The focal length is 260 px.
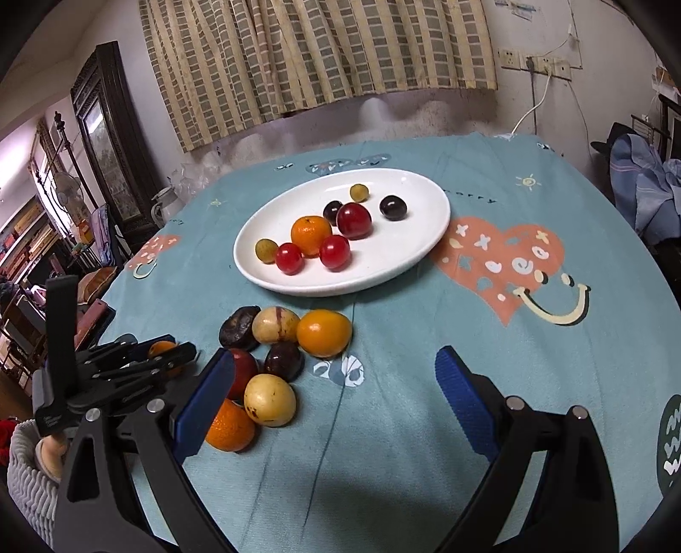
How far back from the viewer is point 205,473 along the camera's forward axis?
0.14 metres

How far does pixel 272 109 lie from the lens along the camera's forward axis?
2.641ft

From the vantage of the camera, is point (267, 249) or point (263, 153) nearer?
point (267, 249)

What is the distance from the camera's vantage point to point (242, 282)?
11.68 inches

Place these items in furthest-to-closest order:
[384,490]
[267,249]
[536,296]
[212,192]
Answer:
1. [212,192]
2. [267,249]
3. [536,296]
4. [384,490]

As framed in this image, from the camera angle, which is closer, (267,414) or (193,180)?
(267,414)

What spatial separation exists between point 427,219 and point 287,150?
1.03m

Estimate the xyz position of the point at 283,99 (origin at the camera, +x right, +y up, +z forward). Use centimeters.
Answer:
(-19.9, 66.0, 78.9)

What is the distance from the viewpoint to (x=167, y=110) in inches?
36.59

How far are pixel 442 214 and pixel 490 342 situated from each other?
142mm

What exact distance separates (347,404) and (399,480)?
0.06 meters

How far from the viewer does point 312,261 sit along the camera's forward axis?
0.28 meters

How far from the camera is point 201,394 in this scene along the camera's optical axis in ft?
0.24

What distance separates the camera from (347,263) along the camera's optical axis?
10.52 inches

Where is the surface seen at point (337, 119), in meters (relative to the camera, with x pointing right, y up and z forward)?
(0.003, 0.662, 0.946)

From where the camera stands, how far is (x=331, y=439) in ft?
0.49

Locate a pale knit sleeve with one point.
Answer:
[30,472]

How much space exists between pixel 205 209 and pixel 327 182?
0.31m
